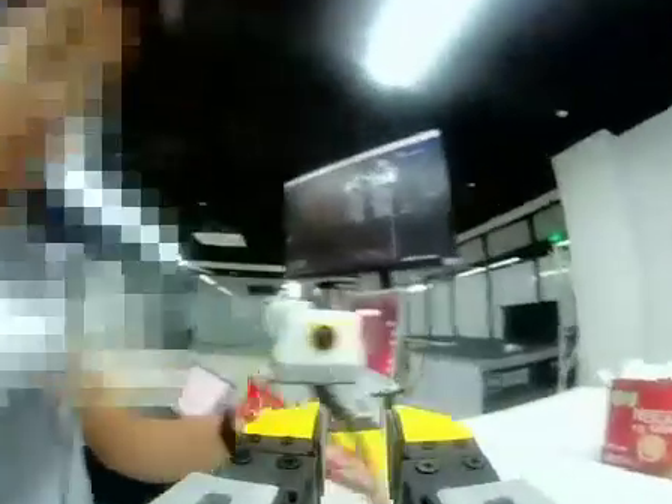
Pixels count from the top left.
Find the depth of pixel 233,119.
~238 centimetres
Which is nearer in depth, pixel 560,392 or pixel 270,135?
Pixel 560,392
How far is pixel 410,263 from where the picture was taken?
~77 centimetres
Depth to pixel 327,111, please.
~232 centimetres
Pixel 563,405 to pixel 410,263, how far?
~69 centimetres
